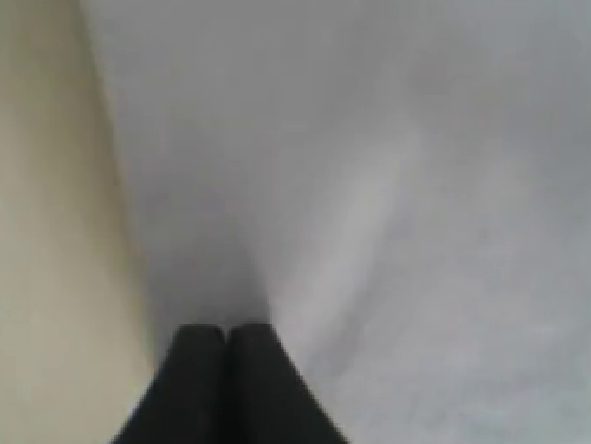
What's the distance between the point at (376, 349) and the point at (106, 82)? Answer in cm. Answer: 5.9
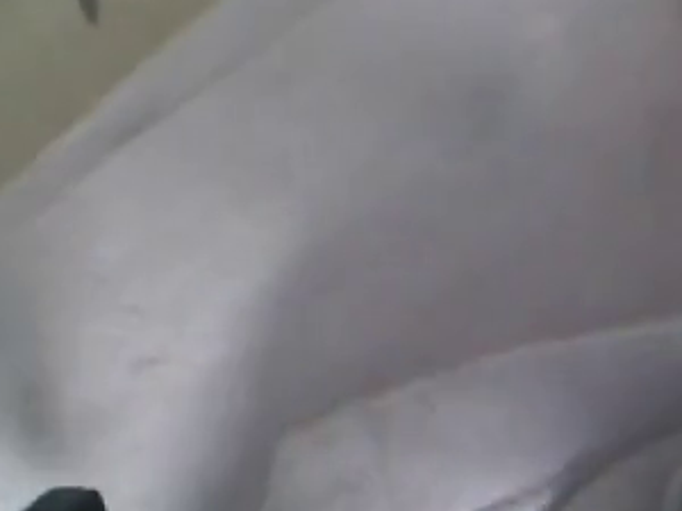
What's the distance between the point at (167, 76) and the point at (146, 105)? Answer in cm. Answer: 0.5
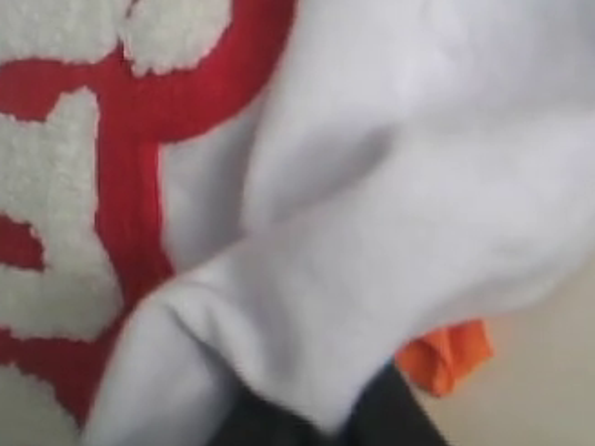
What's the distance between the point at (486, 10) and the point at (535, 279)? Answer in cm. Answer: 3.8
